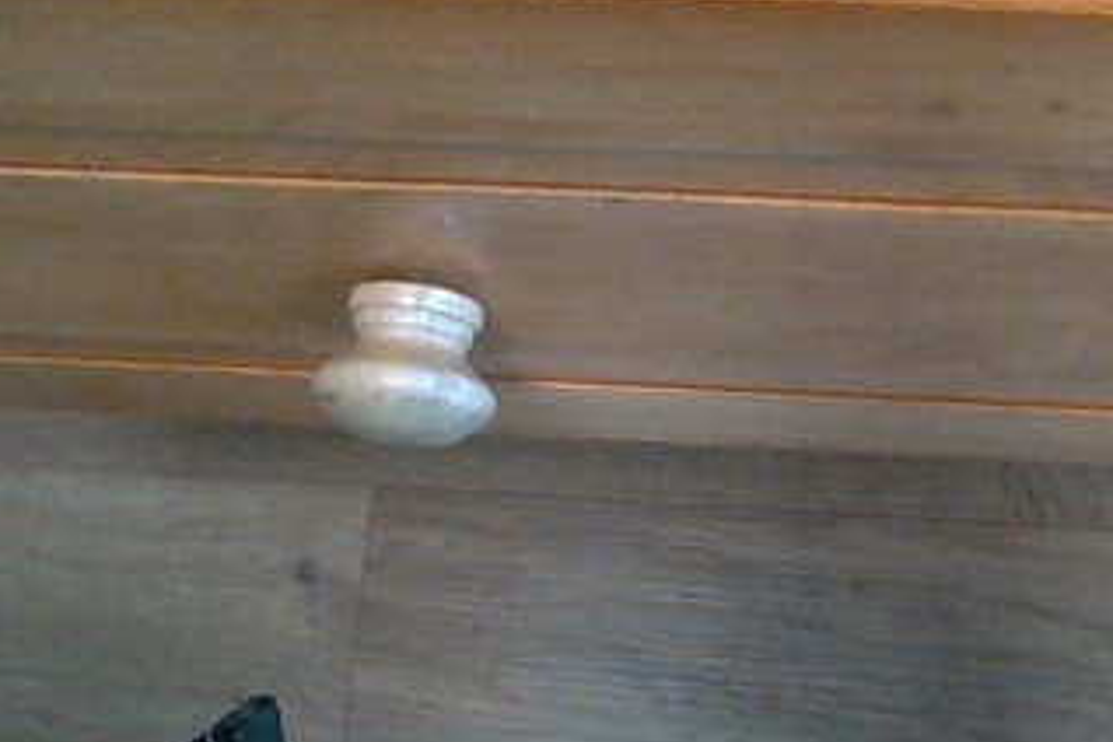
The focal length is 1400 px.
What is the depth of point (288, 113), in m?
0.151
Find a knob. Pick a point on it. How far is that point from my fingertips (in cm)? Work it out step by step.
Where the fingertips would meet: pixel (836, 736), depth: about 10.0 cm
Knob: pixel (407, 358), depth: about 18.8 cm
Ahead = object depth - fingertip depth = 18.8 - 10.0 = 8.8 cm
Right of the fingertips: about -5.1 cm
Down from the fingertips: about -3.1 cm
Total distance = sqrt(ahead^2 + right^2 + down^2) = sqrt(8.8^2 + (-5.1)^2 + (-3.1)^2) = 10.6 cm
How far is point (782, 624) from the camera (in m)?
0.518
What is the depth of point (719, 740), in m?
0.505
